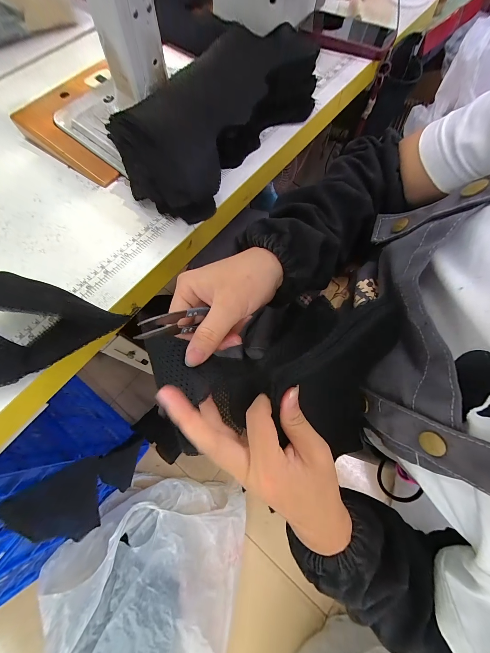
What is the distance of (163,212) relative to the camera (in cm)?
31.2

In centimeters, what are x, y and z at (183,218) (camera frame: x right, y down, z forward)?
(-7.7, -13.6, 30.3)

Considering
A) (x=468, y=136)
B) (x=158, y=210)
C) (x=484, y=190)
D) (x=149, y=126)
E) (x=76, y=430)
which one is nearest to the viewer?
(x=484, y=190)

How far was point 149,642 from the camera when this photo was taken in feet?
2.08

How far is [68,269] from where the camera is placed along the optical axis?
286 mm

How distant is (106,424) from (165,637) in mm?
574

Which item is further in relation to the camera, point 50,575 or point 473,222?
point 50,575

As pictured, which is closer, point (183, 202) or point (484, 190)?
point (484, 190)

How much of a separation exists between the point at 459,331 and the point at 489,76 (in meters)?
0.47

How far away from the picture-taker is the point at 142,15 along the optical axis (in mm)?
269

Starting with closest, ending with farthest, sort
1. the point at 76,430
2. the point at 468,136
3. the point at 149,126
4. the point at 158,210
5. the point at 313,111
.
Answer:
the point at 468,136 → the point at 149,126 → the point at 158,210 → the point at 313,111 → the point at 76,430

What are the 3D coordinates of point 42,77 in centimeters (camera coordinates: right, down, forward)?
(-33.7, -41.5, 40.3)

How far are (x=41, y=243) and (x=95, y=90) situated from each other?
269mm

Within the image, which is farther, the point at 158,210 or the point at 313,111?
the point at 313,111

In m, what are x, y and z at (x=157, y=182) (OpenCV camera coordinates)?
(-0.099, -0.162, 0.273)

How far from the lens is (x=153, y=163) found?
0.882 ft

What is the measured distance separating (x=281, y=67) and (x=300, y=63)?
0.03 meters

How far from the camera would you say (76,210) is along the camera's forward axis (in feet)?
1.04

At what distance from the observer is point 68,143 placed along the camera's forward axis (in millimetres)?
346

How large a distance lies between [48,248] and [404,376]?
407 mm

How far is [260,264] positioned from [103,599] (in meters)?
1.03

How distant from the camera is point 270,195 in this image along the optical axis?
60.4cm

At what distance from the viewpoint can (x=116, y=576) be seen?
2.283 ft
